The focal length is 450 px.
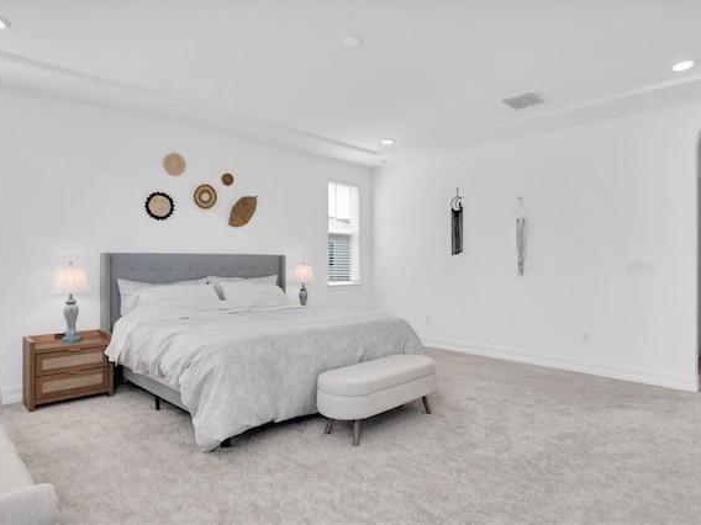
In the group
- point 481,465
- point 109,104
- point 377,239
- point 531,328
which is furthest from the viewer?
point 377,239

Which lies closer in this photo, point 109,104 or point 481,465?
point 481,465

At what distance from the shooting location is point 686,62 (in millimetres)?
3274

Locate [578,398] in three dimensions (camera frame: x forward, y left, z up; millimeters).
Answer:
(3780, -1901, -1139)

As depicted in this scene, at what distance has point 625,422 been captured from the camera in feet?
10.6

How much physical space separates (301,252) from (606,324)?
3.57 meters

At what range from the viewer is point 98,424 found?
3157 mm

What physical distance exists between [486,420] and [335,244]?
12.2ft

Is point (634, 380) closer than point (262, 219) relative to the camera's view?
Yes

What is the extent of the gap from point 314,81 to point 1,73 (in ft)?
7.74

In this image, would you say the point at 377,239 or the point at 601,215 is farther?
the point at 377,239

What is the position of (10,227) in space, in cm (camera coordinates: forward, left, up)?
(369, 281, 29)

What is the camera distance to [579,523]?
6.55 feet

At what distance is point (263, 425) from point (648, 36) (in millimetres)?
3624

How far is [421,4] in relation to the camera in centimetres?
254

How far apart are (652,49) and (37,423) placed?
5004mm

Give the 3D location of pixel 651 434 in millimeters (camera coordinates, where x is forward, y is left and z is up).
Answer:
(3005, -1992, -1141)

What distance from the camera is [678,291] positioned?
417cm

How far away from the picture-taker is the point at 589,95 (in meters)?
3.91

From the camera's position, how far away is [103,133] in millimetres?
4180

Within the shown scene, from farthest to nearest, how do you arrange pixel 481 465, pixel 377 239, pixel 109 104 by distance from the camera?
pixel 377 239 > pixel 109 104 > pixel 481 465

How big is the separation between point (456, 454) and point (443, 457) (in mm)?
97

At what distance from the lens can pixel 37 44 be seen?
2994 millimetres
